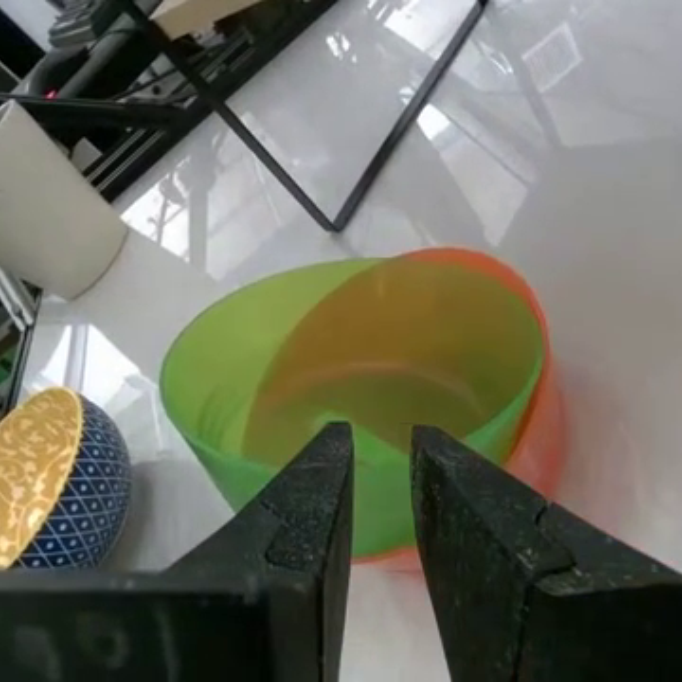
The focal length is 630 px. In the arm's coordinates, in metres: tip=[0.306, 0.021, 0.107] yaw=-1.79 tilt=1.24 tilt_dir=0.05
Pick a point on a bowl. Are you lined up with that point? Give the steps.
Bowl: pixel (25, 480)
Where the gripper would land if lowered straight down: (609, 641)
Gap right in the picture ≈ -0.290 m
Gap up in the picture ≈ 0.141 m
Picture right, in the arm's axes = (cos(yaw), sin(yaw)) = (cos(-1.79), sin(-1.79)) = (-0.217, -0.976)
Picture up, in the arm's axes = (-sin(yaw), cos(yaw)) = (0.976, -0.217)
Move = gap right × picture right + gap up × picture up = -0.290 × (-0.217, -0.976) + 0.141 × (0.976, -0.217) = (0.201, 0.252) m
Goal = tip + move = (0.306, 0.021) + (0.201, 0.252) = (0.507, 0.273) m
Length of the move = √(0.201² + 0.252²) = 0.322 m
Lined up (within 0.02 m)? 0.322 ≥ 0.02, so no
